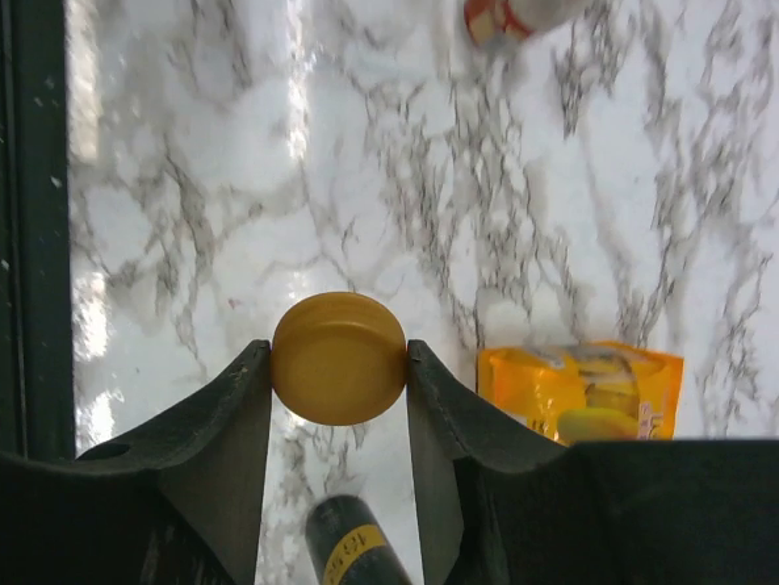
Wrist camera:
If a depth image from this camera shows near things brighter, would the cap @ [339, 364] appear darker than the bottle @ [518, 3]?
No.

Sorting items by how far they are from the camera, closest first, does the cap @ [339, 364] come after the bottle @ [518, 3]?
No.

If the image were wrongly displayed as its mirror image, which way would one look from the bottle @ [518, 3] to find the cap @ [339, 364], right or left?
Right.

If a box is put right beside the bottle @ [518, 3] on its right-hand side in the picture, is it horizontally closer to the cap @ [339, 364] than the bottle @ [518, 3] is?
No.

